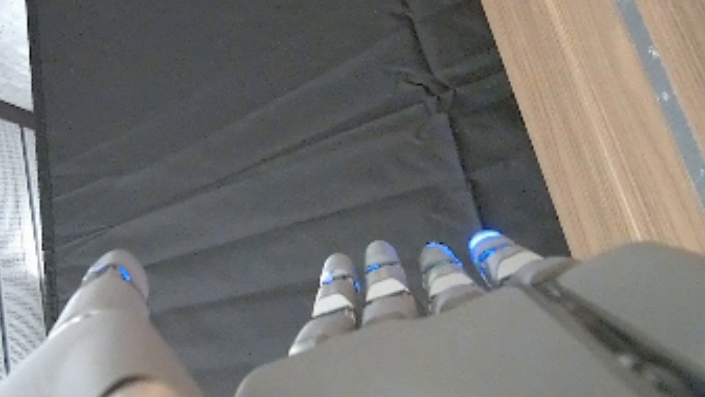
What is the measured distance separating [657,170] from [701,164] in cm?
4.4

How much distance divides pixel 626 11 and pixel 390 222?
0.402 meters

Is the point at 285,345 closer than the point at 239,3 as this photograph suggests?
Yes

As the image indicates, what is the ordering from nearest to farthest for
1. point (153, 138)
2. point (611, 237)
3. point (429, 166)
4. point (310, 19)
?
point (611, 237), point (429, 166), point (310, 19), point (153, 138)

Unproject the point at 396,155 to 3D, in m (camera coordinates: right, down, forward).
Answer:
(0.054, -0.055, 0.678)

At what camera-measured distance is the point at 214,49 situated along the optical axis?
78.7 centimetres

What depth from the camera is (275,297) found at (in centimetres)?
70.6

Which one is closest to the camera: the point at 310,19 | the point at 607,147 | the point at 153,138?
the point at 607,147

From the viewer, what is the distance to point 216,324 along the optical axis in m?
0.721

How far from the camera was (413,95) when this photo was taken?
2.229 ft

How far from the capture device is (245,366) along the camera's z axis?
703 millimetres

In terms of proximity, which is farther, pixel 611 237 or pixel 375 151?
pixel 375 151

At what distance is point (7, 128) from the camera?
63.35 inches

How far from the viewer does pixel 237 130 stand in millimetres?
754

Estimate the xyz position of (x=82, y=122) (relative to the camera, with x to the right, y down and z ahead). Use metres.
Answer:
(-0.546, -0.143, 0.850)

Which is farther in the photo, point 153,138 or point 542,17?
point 153,138

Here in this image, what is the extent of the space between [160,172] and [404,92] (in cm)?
43.7

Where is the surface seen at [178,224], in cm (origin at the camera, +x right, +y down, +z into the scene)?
(-30.3, 4.2, 76.0)

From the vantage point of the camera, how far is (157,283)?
2.477 feet

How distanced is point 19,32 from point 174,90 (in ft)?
3.168

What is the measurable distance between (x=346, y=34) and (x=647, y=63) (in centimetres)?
47.9

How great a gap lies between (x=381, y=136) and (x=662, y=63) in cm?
41.6

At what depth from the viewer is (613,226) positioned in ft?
1.362
